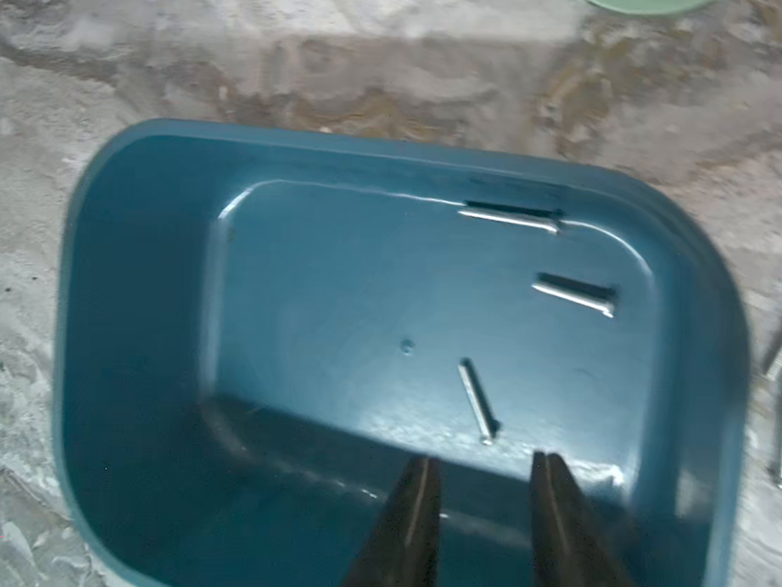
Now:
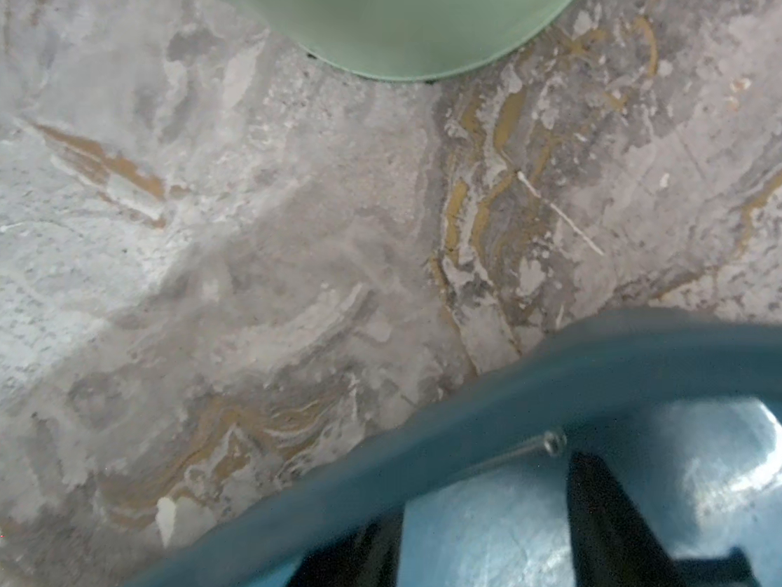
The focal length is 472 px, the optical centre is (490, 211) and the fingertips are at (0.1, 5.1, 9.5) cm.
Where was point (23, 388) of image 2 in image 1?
[278, 23]
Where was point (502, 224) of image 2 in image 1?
[582, 99]
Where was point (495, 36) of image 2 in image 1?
[638, 0]
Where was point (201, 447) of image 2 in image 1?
[361, 114]
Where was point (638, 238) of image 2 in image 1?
[642, 148]
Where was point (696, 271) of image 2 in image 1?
[660, 181]
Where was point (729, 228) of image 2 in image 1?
[688, 170]
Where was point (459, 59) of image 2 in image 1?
[612, 1]
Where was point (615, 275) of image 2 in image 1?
[621, 159]
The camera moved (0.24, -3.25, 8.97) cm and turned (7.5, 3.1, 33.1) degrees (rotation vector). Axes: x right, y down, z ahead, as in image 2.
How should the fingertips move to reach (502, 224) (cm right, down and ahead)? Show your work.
Match in image 1: (582, 99)
Lens distortion: small, but non-square pixels can throw off triangulation
Estimated depth ≈ 11.3 cm
Right of the camera = (x - centre x) * depth / focal length = (502 - 490) * 11.3 / 472 = 0.3 cm
Down from the camera = (y - centre y) * depth / focal length = (224 - 211) * 11.3 / 472 = 0.3 cm
Offset = (right, down, depth) - fingertips = (0.3, 0.3, 11.3) - (0.1, 5.1, 9.5) = (0.2, -4.8, 1.8) cm
Would closing now pinch that exact spot? no
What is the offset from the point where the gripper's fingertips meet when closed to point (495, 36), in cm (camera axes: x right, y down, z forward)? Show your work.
Match in image 1: (638, 0)
Lens distortion: small
Corrected for the turn = (638, 0) rotated by (-7.5, -3.1, -33.1) degrees = (491, 33)
Shift in x = 491 - 495 = -4 px, too small to triangulate
Estimated depth ≈ 10.2 cm
Right of the camera ≈ 0.1 cm
Down from the camera ≈ -3.5 cm
Offset = (right, down, depth) - fingertips = (0.1, -3.5, 10.2) - (0.1, 5.1, 9.5) = (0.0, -8.6, 0.7) cm
Would closing now pinch that exact spot? no
